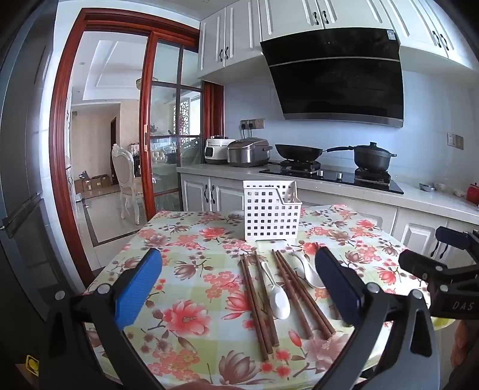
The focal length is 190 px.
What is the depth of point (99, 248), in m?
1.597
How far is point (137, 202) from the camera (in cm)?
232.9
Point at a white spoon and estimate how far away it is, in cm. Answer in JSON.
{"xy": [278, 298], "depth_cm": 25.9}
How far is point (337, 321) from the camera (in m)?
0.213
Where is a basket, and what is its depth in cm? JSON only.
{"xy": [271, 202], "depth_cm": 44.7}
